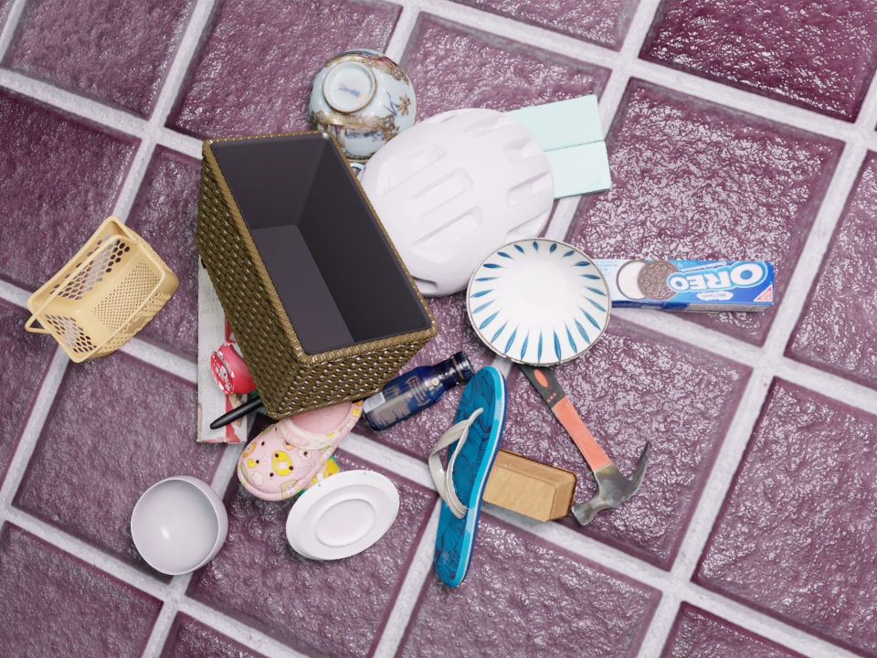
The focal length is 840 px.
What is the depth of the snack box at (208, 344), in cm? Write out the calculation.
Edges: (200, 263), (197, 441)
True size ≈ 25.3 cm
Size in pixels = √((200 - 197)² + (441 - 263)²) = 178 px
Distance from the camera = focal length × true size / size in pixels = 840 × 25.3 / 178 = 119.4 cm
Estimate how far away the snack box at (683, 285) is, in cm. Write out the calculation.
Edges: (607, 284), (773, 286)
True size ≈ 21.2 cm
Size in pixels = √((773 - 607)² + (286 - 284)²) = 166 px
Distance from the camera = focal length × true size / size in pixels = 840 × 21.2 / 166 = 107.3 cm
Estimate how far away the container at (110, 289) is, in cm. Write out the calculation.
Edges: (131, 229), (30, 332)
True size ≈ 20.3 cm
Size in pixels = √((131 - 30)² + (332 - 229)²) = 144 px
Distance from the camera = focal length × true size / size in pixels = 840 × 20.3 / 144 = 118.4 cm
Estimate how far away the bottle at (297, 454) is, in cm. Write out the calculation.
Edges: (347, 402), (268, 500)
True size ≈ 17.5 cm
Size in pixels = √((347 - 268)² + (500 - 402)²) = 126 px
Distance from the camera = focal length × true size / size in pixels = 840 × 17.5 / 126 = 116.7 cm
